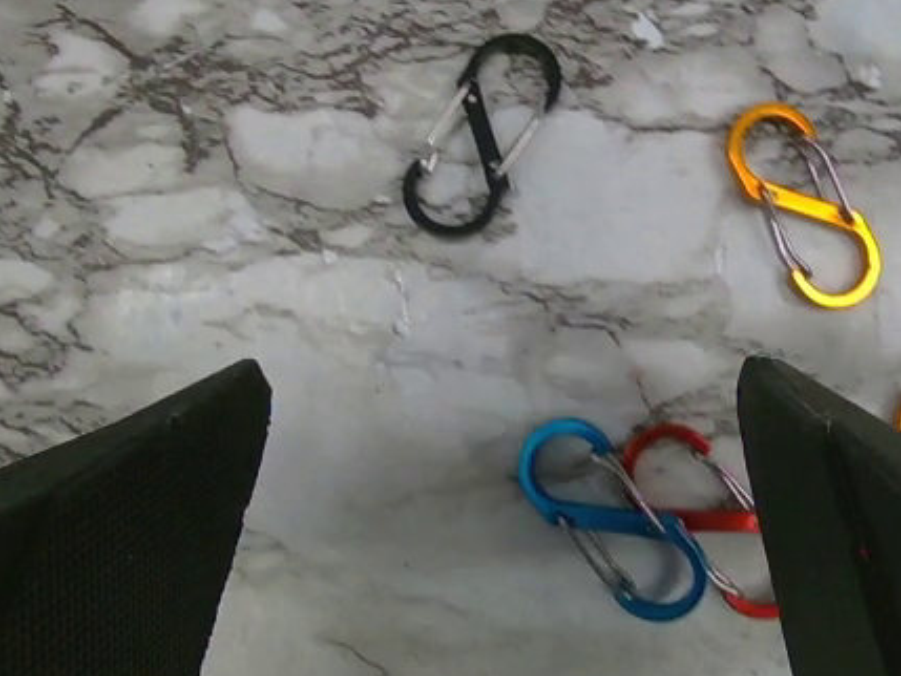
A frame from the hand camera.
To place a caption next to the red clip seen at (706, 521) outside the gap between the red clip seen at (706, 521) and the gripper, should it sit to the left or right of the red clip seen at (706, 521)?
right
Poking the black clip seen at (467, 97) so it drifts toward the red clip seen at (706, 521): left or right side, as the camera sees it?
left
